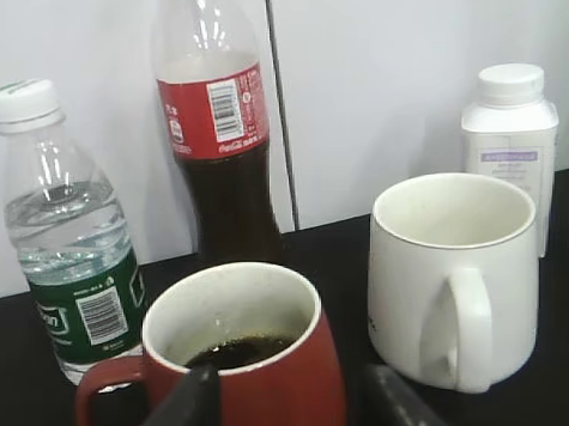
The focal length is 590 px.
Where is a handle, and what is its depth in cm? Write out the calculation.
Pixel: (471, 360)
Opposite edges: (469, 268), (471, 391)
Apparent size = sqrt((471 - 469)**2 + (391 - 268)**2) = 123 px
Real size ~ 5.5 cm
Distance = focal length * real size / apparent size = 590 * 5.5 / 123 = 26.4 cm
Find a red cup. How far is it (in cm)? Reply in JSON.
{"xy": [285, 399], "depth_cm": 23.0}
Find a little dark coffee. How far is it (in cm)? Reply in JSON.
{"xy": [244, 351], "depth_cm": 29.3}
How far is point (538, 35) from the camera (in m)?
0.454
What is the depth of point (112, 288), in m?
0.315
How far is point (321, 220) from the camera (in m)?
0.486
